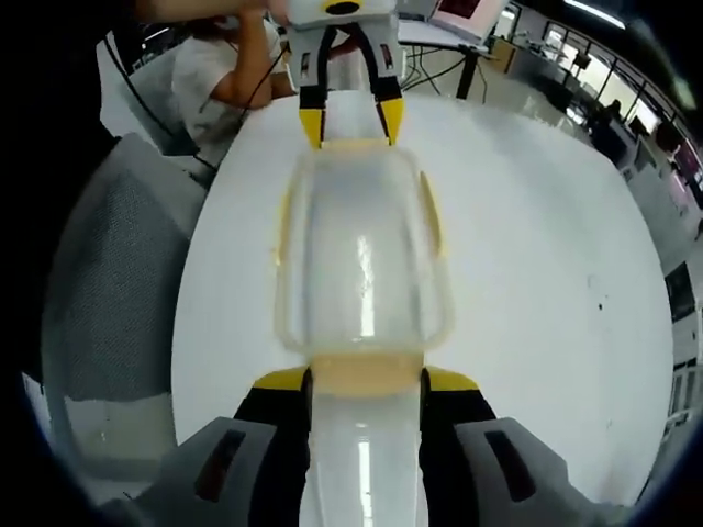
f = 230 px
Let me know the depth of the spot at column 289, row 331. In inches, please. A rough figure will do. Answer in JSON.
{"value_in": 8}
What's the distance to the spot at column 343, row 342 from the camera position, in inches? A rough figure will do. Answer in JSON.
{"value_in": 8}
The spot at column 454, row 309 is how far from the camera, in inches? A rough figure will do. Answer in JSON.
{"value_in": 9}
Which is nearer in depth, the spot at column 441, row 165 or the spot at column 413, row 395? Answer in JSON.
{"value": "spot at column 413, row 395"}
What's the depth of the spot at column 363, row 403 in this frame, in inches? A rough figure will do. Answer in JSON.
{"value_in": 7}
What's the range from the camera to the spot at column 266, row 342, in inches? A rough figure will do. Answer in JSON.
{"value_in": 8}
